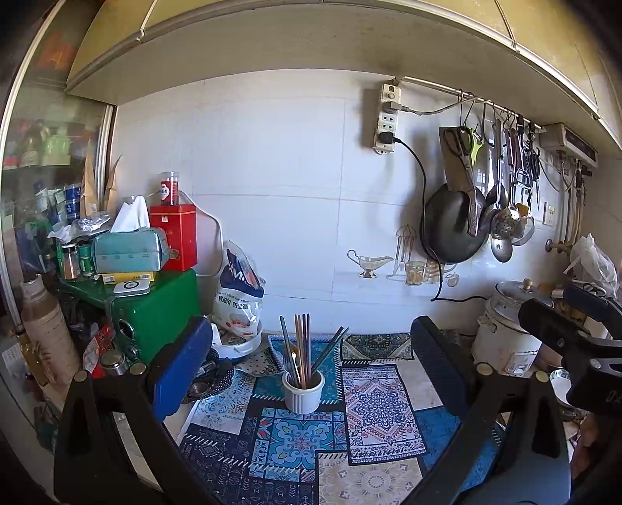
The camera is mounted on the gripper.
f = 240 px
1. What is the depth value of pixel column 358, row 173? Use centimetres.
60.3cm
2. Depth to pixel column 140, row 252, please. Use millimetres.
476mm
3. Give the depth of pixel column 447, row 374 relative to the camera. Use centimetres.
7.2cm
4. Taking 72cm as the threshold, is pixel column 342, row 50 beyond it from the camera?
nope
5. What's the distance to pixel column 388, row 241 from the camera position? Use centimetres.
64.1cm
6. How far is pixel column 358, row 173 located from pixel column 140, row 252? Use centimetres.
59.4cm
